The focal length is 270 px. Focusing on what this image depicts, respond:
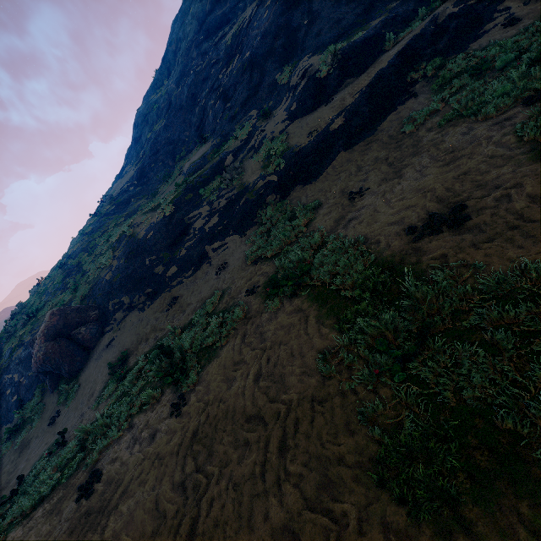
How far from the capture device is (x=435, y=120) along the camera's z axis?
7184 millimetres

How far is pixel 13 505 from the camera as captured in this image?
727 centimetres

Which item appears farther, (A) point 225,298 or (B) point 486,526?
(A) point 225,298

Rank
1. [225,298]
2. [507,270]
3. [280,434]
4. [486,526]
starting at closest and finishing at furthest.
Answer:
[486,526] → [507,270] → [280,434] → [225,298]

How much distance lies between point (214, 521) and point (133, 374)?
6797 mm

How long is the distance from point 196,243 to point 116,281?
231 inches

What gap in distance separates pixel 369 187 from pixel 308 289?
3.54 meters

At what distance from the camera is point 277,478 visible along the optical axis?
291cm

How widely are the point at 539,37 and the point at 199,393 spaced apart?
11066 millimetres

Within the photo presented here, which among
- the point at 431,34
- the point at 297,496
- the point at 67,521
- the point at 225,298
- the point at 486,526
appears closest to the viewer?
the point at 486,526

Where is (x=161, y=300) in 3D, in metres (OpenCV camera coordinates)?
(-4.94, 1.35, 12.20)

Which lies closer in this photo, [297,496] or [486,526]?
[486,526]

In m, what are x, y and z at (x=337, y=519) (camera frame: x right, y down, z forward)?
(0.57, 2.10, 2.28)

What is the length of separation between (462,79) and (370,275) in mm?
7602

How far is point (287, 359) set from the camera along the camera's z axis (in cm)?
420

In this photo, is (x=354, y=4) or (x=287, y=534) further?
(x=354, y=4)

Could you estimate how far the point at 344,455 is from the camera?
8.51 feet

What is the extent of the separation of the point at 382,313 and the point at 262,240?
20.3 ft

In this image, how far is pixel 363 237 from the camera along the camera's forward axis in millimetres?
5375

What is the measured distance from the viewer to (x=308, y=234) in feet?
24.0

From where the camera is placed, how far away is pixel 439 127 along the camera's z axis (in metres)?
6.71

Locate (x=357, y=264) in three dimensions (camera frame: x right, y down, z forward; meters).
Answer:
(1.48, -0.11, 4.61)

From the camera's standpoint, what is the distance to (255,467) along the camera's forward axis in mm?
3174
